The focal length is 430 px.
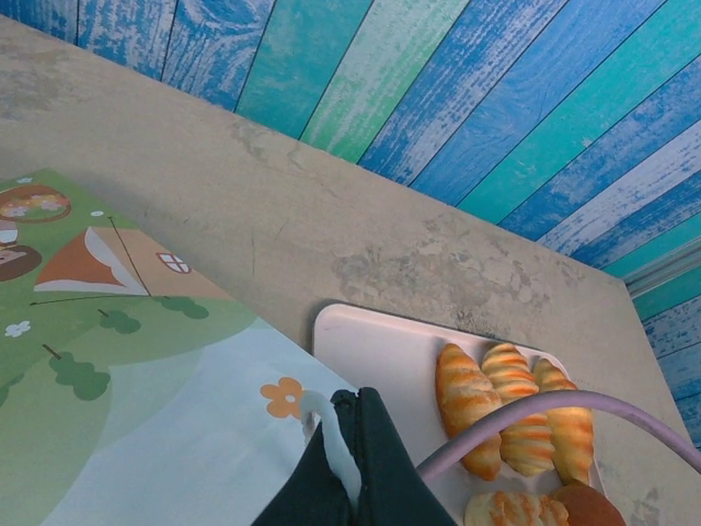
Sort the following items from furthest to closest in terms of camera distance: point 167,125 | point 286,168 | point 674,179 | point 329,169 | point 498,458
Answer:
point 674,179 → point 329,169 → point 286,168 → point 167,125 → point 498,458

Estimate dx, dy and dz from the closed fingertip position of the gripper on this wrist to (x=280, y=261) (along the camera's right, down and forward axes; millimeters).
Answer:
(-78, -36, 369)

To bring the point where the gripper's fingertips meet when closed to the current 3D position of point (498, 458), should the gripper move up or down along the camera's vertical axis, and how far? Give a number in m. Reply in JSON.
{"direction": "down", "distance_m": 0.164}

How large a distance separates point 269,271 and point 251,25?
0.936 ft

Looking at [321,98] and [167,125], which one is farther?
[321,98]

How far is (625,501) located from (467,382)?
0.960ft

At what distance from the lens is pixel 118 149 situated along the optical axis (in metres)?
0.437

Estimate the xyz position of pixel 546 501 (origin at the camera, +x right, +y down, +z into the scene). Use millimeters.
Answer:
(192, 235, 419)

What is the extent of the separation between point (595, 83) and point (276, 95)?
41.4 cm

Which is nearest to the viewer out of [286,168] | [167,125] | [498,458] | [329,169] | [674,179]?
[498,458]

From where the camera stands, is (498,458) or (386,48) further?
(386,48)

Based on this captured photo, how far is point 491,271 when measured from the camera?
646mm

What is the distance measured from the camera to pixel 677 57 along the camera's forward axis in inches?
20.49

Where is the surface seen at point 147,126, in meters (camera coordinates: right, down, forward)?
(-0.228, -0.152, 0.471)

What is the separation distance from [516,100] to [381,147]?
0.627 feet

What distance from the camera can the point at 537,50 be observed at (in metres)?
0.515

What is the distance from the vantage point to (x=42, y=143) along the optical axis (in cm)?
40.0

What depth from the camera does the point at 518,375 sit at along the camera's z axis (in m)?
0.493

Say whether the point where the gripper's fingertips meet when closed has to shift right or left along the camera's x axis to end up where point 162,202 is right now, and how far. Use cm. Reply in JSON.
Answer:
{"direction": "left", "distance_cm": 19.3}

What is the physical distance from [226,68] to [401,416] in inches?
17.99

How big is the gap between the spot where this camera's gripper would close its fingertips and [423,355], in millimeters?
410

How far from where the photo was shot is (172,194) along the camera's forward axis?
1.448 ft

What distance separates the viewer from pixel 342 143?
2.024 ft

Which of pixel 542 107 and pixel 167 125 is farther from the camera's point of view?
pixel 542 107

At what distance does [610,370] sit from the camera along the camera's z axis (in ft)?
2.176

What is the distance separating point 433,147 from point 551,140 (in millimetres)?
171

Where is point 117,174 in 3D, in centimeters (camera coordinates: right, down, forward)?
(-23.3, -8.8, 42.2)
